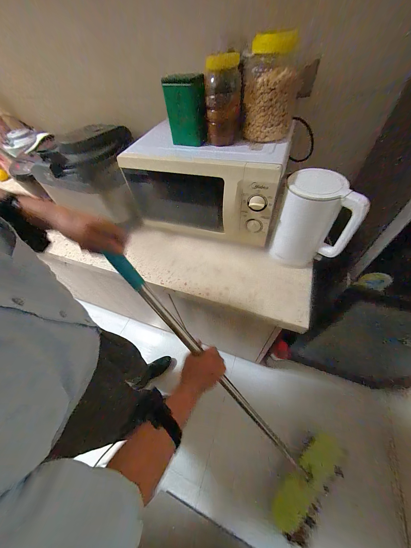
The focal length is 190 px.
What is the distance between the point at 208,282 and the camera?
1.940ft

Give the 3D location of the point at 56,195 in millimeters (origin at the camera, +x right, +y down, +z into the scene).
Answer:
(-535, -280, 679)

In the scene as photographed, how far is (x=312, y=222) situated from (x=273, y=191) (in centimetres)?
13.3

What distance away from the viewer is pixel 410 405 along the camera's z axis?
80.7 centimetres

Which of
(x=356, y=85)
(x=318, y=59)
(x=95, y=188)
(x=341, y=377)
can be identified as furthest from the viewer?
(x=341, y=377)

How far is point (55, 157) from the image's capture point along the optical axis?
63.2cm

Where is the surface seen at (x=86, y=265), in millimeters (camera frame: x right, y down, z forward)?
(-433, -32, 692)

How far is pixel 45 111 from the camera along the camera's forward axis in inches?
30.71

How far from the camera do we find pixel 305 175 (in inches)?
18.08

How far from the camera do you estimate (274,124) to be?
1.523 feet

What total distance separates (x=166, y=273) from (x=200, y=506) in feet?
3.319

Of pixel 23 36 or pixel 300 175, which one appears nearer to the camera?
pixel 300 175

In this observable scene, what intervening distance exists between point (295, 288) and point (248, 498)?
0.981 metres

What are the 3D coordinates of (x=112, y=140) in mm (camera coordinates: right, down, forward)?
(-365, -522, 744)

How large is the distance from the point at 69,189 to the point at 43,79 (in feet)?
1.526

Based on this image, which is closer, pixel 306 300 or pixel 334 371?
pixel 306 300

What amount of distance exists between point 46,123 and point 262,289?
1124 mm

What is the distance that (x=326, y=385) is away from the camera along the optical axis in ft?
3.243

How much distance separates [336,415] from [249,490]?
1.742 feet

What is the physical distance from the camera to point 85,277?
0.898 m

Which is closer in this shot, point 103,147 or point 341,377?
point 103,147

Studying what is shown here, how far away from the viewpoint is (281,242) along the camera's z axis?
0.555m

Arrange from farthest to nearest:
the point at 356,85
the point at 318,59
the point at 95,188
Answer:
1. the point at 95,188
2. the point at 356,85
3. the point at 318,59
